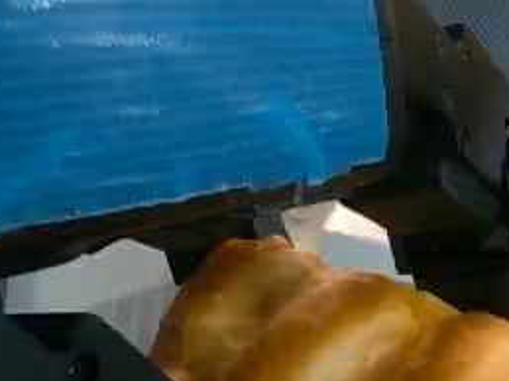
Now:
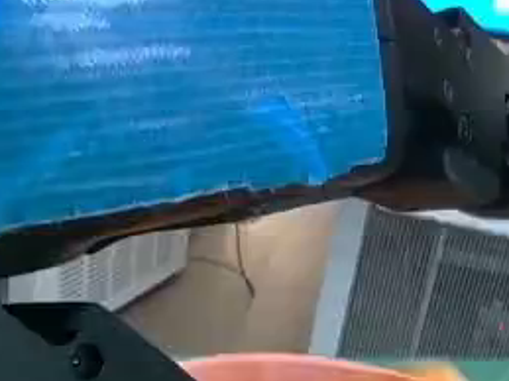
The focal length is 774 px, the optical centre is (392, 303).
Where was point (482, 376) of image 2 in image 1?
out of view
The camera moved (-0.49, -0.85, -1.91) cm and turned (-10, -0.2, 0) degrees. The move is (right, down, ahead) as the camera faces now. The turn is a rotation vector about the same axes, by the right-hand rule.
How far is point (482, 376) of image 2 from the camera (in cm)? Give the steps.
Same point in image 1: out of view, so can't triangulate
Depth ≈ 52.3 cm
